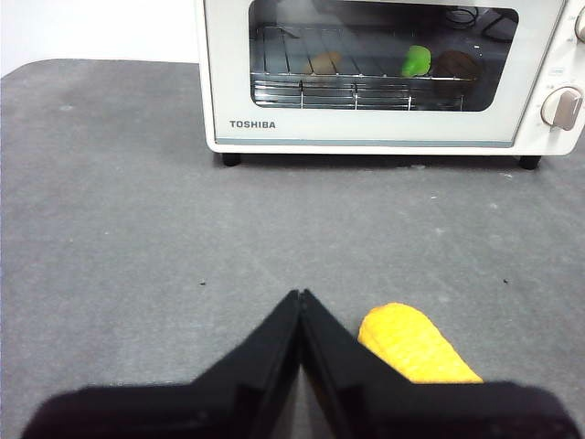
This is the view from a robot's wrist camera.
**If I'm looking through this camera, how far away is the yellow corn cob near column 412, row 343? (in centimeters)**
Around 21 cm.

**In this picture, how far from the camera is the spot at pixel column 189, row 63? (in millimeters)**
It's roughly 703 mm from the lens.

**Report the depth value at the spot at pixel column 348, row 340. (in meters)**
Roughly 0.10 m from the viewpoint.

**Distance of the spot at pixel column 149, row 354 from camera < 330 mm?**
yep

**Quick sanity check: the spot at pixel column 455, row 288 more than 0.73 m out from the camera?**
nope

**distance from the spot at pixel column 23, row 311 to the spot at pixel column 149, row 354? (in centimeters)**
About 9 cm apart.

